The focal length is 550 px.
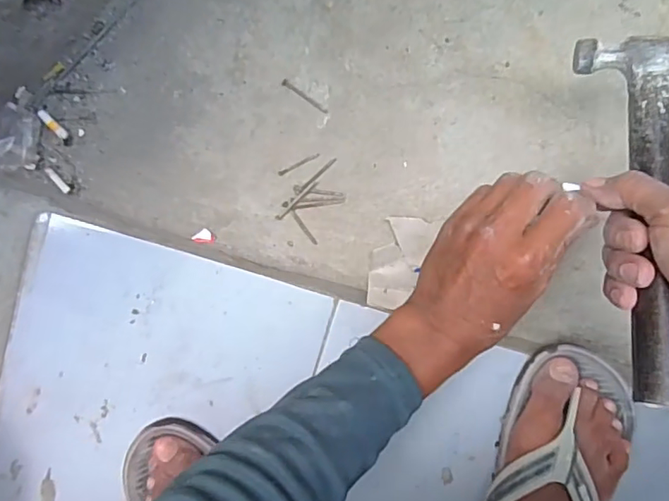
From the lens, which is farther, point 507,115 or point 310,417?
point 507,115

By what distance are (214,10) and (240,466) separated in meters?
0.39

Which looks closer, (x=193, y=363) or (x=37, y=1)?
(x=37, y=1)

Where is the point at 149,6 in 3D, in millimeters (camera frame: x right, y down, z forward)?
(-171, -226, 489)

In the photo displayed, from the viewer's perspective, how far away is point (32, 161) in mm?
513

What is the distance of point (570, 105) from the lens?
499 mm

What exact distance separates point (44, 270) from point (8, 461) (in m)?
0.20

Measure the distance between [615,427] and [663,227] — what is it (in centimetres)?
25.8

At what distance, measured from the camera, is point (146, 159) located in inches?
20.35

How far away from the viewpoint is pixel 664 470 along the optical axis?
56.4 centimetres

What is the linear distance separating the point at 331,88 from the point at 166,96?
0.15 metres

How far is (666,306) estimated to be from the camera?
322mm

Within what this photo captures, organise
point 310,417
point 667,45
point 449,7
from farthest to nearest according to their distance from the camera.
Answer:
1. point 449,7
2. point 667,45
3. point 310,417

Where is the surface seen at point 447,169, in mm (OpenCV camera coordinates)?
(106, -77, 515)

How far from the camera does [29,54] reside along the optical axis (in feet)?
1.53

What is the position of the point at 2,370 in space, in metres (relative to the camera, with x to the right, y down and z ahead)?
(-0.322, 0.116, 0.527)

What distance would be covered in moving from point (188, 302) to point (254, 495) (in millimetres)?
243

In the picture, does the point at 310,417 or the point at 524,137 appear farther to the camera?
the point at 524,137

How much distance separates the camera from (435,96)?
0.50 meters

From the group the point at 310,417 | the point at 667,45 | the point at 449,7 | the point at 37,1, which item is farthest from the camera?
the point at 449,7

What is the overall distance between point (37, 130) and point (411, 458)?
48.0cm

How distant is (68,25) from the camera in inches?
18.53

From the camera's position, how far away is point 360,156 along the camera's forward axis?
0.51 meters
